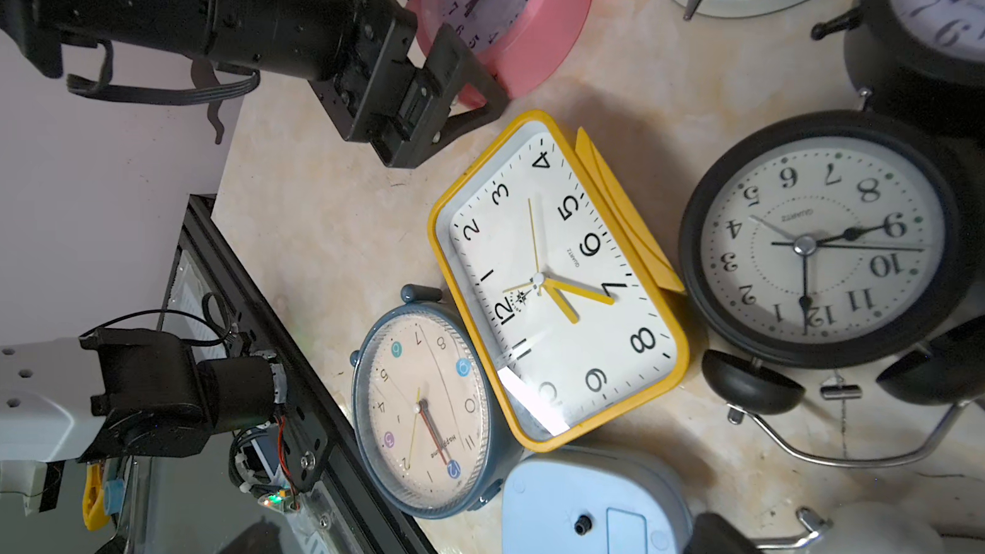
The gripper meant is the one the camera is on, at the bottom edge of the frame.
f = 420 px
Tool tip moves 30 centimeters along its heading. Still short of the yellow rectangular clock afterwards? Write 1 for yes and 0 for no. 0
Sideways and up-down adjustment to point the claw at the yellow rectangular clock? right by 3.5 centimeters and up by 0.4 centimeters
